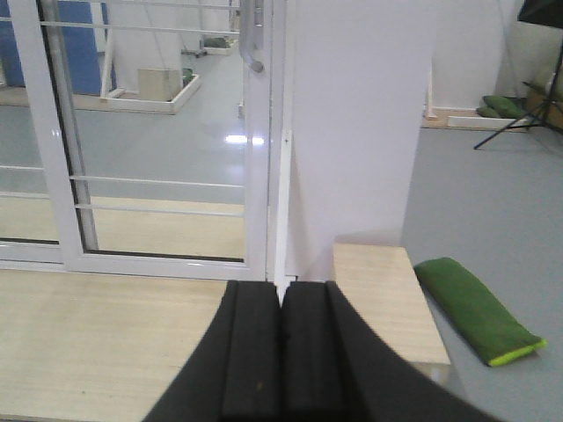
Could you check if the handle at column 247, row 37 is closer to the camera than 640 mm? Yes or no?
No.
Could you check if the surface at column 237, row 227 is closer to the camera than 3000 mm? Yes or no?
Yes.
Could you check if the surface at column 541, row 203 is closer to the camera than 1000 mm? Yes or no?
No.
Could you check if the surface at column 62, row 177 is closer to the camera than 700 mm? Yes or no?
No.
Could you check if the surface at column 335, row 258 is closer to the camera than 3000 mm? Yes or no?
Yes.
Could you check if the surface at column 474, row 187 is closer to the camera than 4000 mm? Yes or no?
Yes.
